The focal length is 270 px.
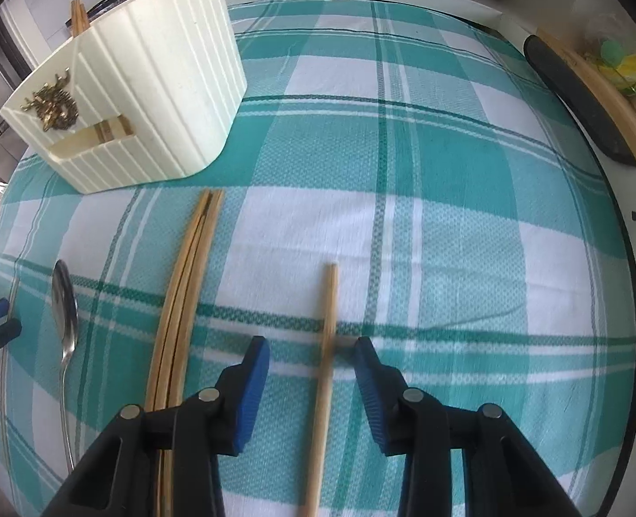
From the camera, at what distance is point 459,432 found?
63 mm

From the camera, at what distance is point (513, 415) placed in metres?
0.10

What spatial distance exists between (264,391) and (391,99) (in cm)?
21.9

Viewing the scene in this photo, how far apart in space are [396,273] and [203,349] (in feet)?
0.34

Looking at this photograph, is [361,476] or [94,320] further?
[94,320]

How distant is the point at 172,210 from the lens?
15.4 cm

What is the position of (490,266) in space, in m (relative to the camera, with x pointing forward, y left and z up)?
(0.131, -0.097, -0.003)

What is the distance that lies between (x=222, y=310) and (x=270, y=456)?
7.7cm

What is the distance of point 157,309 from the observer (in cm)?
13.0

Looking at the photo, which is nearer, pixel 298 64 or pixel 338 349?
pixel 338 349

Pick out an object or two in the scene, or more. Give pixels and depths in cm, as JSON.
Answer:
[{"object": "holder", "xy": [152, 84], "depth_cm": 9.3}]

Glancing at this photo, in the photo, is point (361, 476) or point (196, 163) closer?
point (361, 476)

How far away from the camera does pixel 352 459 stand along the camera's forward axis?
100 millimetres

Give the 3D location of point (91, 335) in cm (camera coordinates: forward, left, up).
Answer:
(12.4, 14.6, -4.7)

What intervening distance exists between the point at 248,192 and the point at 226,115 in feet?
0.22

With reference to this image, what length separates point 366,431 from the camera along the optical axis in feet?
0.34

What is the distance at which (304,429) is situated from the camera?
10.7cm

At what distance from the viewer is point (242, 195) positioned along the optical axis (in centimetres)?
15.4
